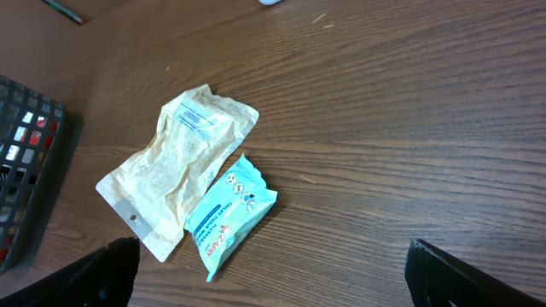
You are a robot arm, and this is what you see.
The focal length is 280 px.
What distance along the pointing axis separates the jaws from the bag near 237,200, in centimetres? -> Approximately 17.9 cm
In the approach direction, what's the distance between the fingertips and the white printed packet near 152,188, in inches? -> Approximately 10.0 in
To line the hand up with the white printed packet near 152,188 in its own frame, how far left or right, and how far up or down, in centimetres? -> Left 16.6 cm / down 13.4 cm
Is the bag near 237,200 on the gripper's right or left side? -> Left
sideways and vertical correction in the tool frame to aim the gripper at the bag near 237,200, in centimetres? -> Left 3.7 cm / down 10.1 cm
